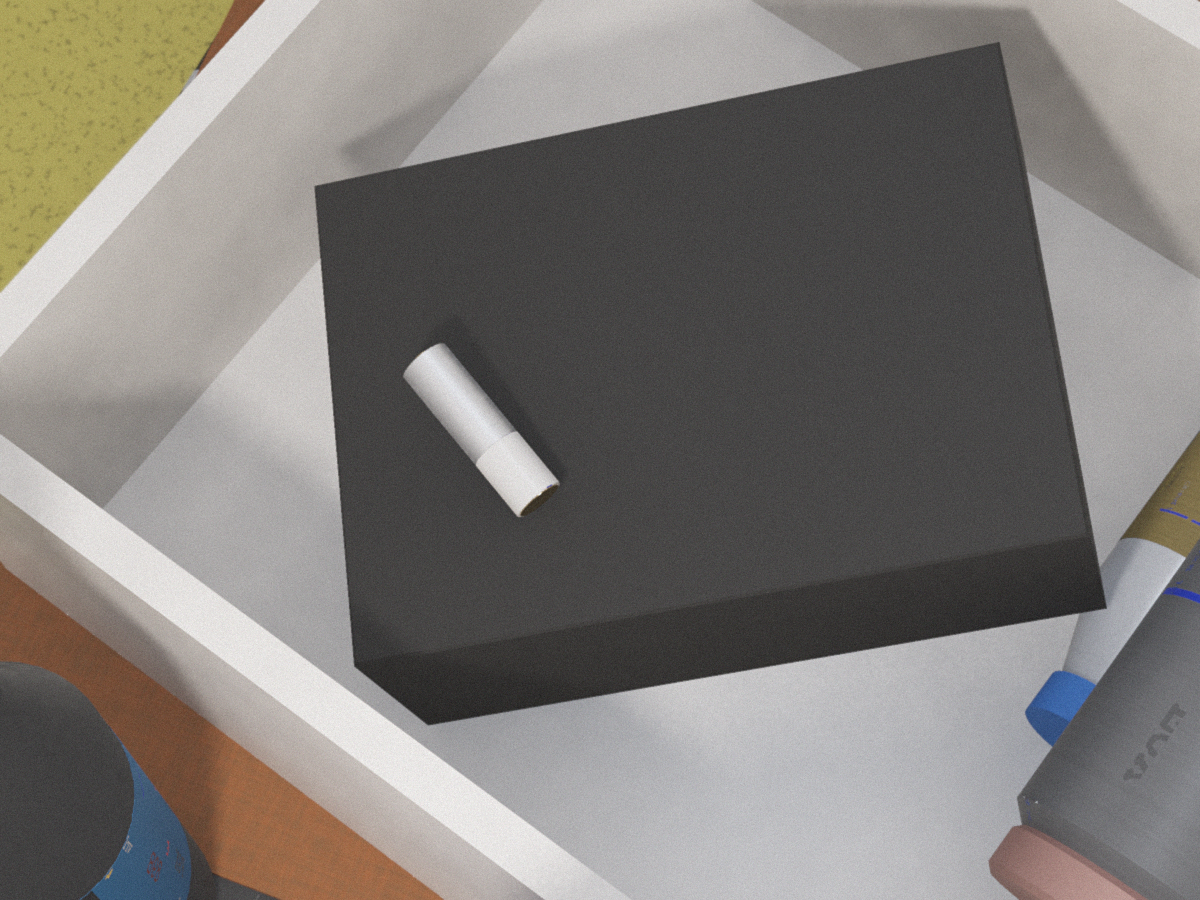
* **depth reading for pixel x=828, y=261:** 748 millimetres
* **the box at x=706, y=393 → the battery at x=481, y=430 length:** 61 millimetres
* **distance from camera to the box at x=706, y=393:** 744 millimetres
